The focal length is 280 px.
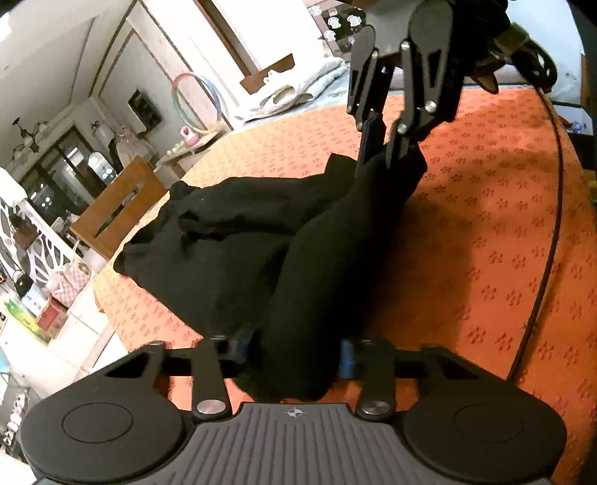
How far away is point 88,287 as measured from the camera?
1.795 metres

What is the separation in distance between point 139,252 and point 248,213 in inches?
8.36

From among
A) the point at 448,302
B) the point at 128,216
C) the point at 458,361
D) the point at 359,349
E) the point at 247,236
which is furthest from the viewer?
the point at 128,216

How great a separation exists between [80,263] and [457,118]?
2526 millimetres

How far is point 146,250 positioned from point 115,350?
1985 millimetres

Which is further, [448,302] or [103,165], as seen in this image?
[103,165]

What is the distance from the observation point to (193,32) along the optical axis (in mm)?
2120

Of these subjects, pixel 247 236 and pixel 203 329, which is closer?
pixel 203 329

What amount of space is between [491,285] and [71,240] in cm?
406.7

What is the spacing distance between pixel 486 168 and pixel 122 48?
4473 millimetres

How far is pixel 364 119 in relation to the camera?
0.676 feet

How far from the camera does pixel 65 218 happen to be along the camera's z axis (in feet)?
8.869

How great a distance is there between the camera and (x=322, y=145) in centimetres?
40.1

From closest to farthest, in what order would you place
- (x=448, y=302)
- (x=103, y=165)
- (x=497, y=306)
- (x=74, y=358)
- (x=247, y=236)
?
(x=497, y=306) → (x=448, y=302) → (x=247, y=236) → (x=74, y=358) → (x=103, y=165)

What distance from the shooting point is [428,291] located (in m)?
0.162

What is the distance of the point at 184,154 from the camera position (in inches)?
137.50

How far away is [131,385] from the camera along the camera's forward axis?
61 mm

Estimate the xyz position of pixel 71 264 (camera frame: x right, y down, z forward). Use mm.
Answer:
(-1801, 49, 1752)

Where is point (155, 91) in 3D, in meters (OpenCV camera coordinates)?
(-1.957, -2.348, 3.089)

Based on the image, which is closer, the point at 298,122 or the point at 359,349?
the point at 359,349

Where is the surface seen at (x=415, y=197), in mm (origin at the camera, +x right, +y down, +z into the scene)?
(107, -53, 227)

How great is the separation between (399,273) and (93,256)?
314.0 centimetres

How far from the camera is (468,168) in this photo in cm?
22.1
